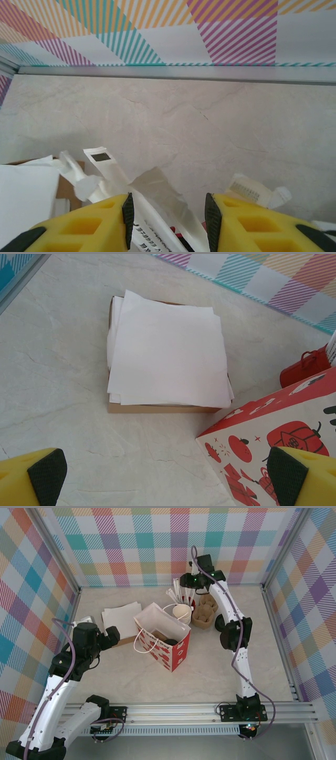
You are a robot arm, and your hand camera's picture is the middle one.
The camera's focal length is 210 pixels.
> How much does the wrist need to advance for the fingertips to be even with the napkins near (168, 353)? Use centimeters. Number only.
26.8
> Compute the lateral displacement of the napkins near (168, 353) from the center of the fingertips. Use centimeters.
right 0.5
